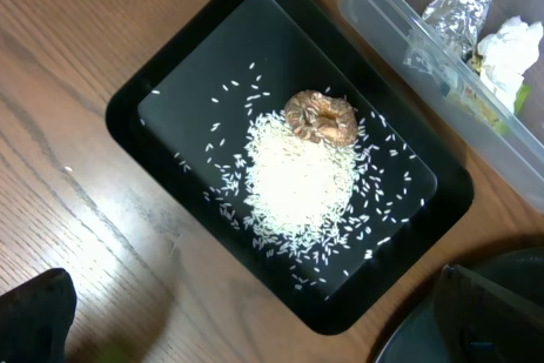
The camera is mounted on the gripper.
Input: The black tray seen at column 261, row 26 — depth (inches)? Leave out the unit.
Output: 13.0
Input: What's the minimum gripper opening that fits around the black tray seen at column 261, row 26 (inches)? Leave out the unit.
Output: 7.8
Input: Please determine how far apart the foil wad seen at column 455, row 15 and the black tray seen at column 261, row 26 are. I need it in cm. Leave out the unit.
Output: 16.4
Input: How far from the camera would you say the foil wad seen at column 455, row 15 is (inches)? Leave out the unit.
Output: 12.6
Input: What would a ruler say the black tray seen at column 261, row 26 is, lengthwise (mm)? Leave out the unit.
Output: 279
